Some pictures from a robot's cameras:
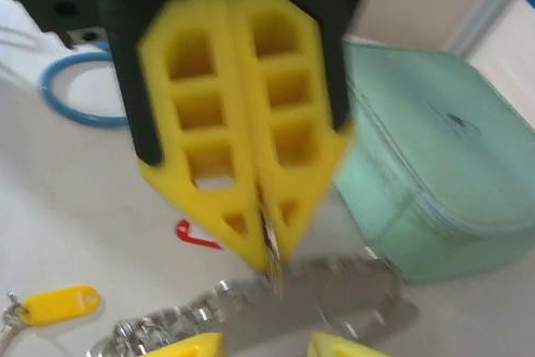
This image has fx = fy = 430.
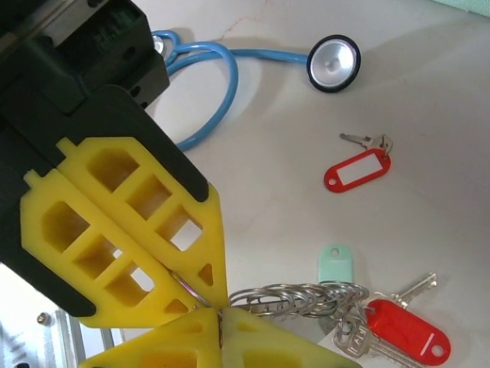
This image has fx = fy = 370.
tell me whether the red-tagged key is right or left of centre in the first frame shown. left
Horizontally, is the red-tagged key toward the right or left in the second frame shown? right
